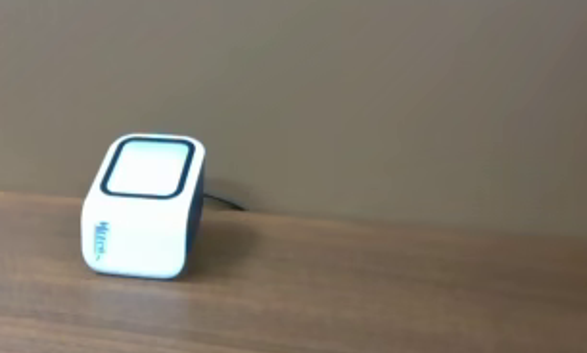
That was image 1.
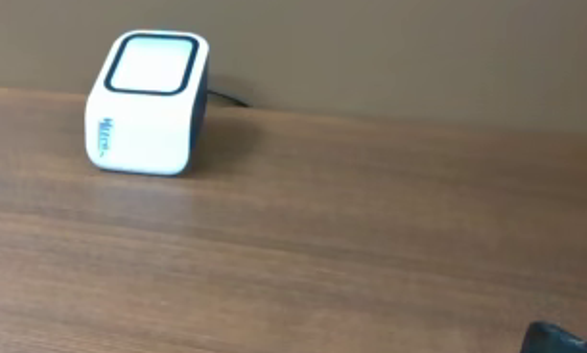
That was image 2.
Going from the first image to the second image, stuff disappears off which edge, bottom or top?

top

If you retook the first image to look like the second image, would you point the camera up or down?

down

